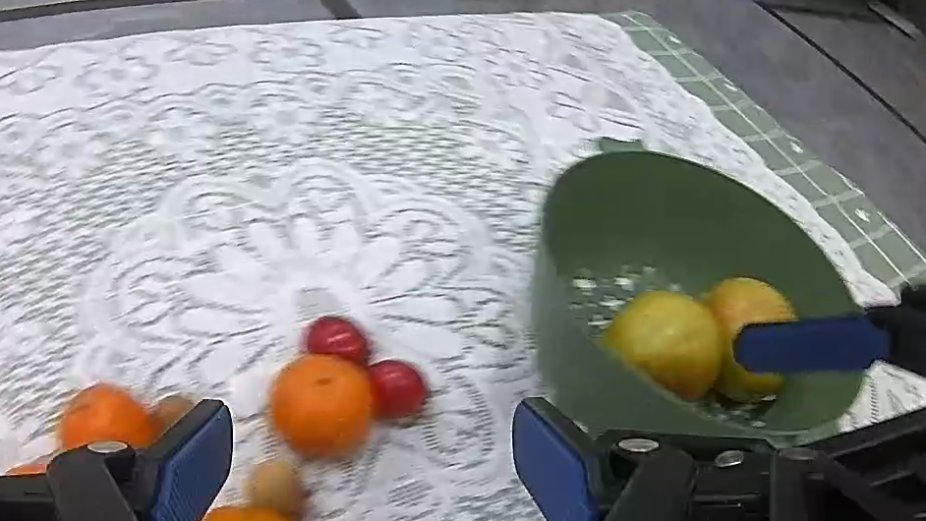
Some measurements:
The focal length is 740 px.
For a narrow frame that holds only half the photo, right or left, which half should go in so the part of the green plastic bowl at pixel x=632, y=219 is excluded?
left

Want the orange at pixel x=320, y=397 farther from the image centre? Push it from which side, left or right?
right

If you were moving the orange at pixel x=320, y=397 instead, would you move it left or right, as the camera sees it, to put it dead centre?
right

